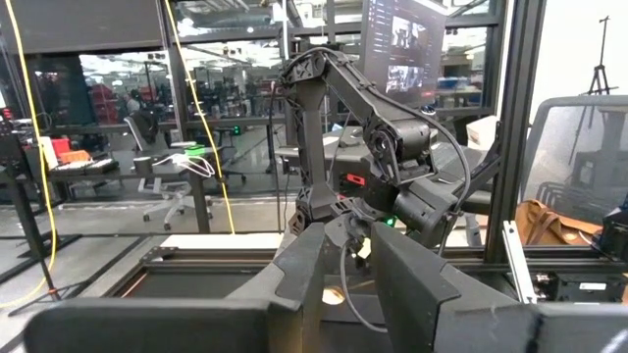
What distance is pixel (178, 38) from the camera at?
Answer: Approximately 3.11 m.
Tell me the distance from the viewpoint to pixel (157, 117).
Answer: Approximately 3.47 m.
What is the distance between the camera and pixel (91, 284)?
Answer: Approximately 2.12 m.
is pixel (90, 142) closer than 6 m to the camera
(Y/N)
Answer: Y.
